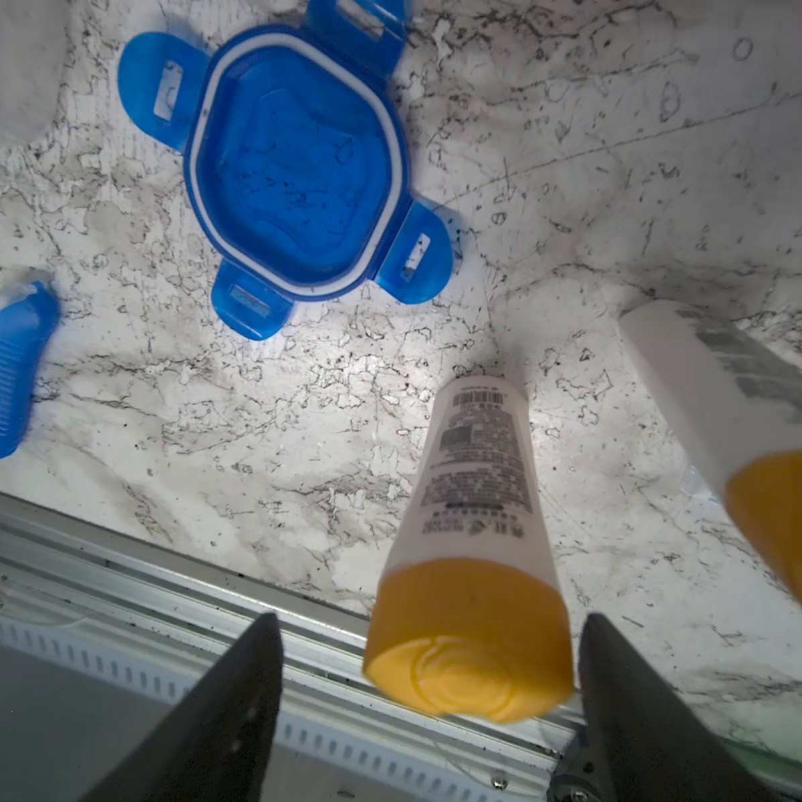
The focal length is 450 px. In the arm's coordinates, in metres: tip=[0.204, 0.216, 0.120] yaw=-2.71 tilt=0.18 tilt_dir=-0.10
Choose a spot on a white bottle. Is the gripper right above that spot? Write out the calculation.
White bottle: pixel (467, 472)
Going straight down, the gripper lands at: (436, 644)
Offset right in the image ≈ 0.002 m
Offset up in the image ≈ 0.017 m
Image right, in the arm's axes = (cos(yaw), sin(yaw)) = (cos(-2.71), sin(-2.71)) = (-0.908, -0.418)
Image up, in the arm's axes = (-sin(yaw), cos(yaw)) = (0.418, -0.908)
Move = offset right * image right + offset up * image up = 0.002 * (-0.908, -0.418) + 0.017 * (0.418, -0.908) = (0.005, -0.016) m
New position = tip + move = (0.204, 0.216) + (0.005, -0.016) = (0.209, 0.200) m
Length of the move = sqrt(0.005^2 + (-0.016)^2) = 0.017 m
Lined up (within 0.02 m)? 0.017 < 0.02, so yes
